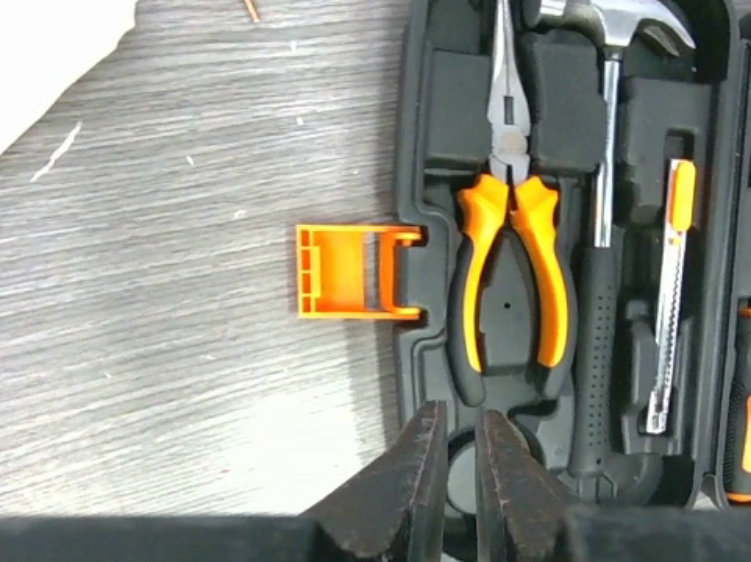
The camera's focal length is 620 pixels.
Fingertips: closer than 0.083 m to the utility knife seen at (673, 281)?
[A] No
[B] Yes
[A] No
